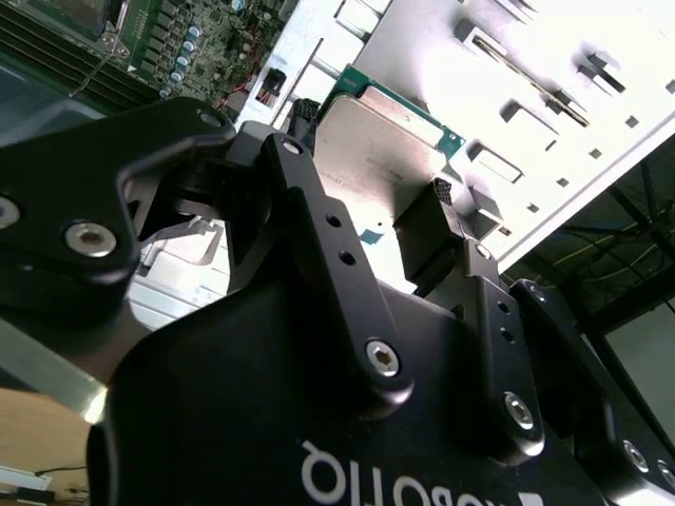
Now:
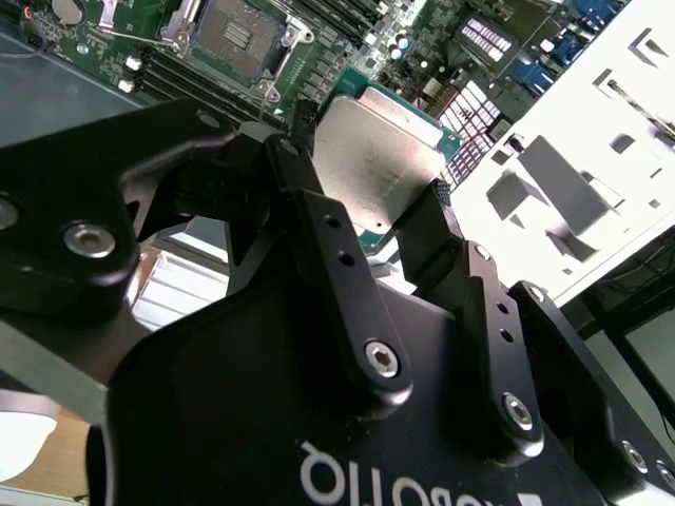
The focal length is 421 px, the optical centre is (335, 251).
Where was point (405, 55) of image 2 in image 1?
[251, 7]
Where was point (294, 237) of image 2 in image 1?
on the gripper
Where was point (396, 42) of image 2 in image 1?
out of view
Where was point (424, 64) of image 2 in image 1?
[266, 15]
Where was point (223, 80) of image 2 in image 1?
[67, 33]
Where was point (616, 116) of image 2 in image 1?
[498, 79]
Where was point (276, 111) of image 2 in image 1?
[130, 68]
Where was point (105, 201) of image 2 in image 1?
on the gripper
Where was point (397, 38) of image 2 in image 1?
out of view
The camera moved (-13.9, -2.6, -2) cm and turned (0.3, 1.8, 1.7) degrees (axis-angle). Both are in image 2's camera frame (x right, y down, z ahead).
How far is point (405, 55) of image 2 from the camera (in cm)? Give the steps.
Same point in image 1: (251, 7)
Lens distortion: small
With the camera's turn undone = (251, 7) rotated by (-0.3, -1.8, -1.7) degrees = (230, 11)
Parallax in x = 230 - 405 = -175 px
Pixels from centre = 230 - 335 = -105 px
Depth = (focal length × move right - pixels from centre × move ahead) / parallax = (421 × (-13.9) - (-105) × (-2)) / (-175) = (-5851.9 - 210) / (-175) = -6061.9 / (-175) = 34.6 cm
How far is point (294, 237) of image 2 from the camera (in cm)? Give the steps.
Same point in image 1: it moves with the camera, so can't triangulate
Depth by eye ≈ 8.9 cm
